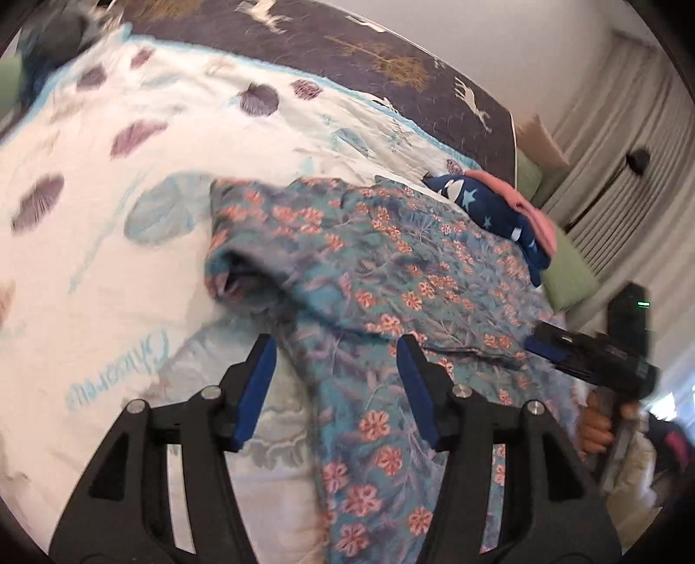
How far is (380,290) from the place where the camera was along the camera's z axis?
216 mm

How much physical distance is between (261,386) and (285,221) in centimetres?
15.0

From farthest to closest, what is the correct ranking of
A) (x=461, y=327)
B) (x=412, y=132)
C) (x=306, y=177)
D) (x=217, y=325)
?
(x=412, y=132) > (x=306, y=177) > (x=461, y=327) > (x=217, y=325)

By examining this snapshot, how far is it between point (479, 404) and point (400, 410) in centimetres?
9.5

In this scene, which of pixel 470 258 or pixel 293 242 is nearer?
pixel 293 242

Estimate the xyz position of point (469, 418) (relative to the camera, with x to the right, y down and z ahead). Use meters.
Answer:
(0.038, 0.041, 0.061)

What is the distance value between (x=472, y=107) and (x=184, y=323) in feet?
4.284

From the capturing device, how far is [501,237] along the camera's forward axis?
422 millimetres

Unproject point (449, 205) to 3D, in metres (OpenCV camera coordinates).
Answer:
(0.225, -0.135, 0.482)

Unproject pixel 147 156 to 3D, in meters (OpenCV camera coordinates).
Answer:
(-0.248, -0.155, 0.262)

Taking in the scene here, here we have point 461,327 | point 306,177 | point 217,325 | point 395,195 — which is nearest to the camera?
point 217,325

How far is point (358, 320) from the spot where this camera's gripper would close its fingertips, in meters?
0.056

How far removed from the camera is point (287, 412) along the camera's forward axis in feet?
0.411

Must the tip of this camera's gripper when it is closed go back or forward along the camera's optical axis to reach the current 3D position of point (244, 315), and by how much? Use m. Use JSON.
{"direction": "forward", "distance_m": 0.025}

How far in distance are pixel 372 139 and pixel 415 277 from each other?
0.539m

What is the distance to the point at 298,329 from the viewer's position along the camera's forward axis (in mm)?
153

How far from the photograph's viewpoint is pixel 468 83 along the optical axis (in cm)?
91.7

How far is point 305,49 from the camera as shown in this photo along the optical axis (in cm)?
65.2

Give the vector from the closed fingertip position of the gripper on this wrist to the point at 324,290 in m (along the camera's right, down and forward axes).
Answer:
(-0.007, -0.024, 0.046)

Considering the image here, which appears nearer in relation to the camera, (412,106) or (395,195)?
(395,195)

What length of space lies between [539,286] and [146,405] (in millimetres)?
659

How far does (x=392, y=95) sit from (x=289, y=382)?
958 millimetres

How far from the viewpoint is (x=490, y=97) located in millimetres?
965

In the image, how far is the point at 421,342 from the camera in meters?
0.196

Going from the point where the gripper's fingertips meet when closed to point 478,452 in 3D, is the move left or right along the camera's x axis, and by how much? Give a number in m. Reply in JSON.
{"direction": "right", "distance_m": 0.036}

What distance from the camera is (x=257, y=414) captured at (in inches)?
3.14

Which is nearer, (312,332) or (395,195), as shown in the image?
(312,332)
